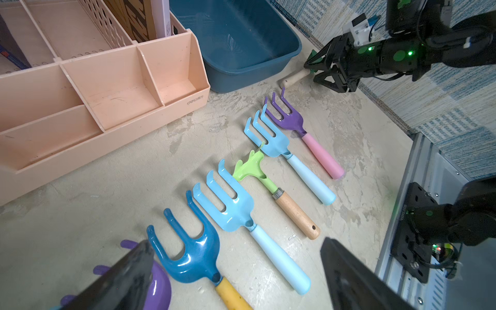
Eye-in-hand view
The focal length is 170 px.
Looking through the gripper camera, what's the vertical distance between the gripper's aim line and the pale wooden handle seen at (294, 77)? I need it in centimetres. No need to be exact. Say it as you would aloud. Up: five centimetres.
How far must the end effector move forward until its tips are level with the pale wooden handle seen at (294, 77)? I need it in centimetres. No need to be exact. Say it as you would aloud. Thirty-eight centimetres.
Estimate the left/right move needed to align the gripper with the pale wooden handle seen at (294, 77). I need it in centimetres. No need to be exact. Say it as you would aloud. Right: thirteen centimetres.
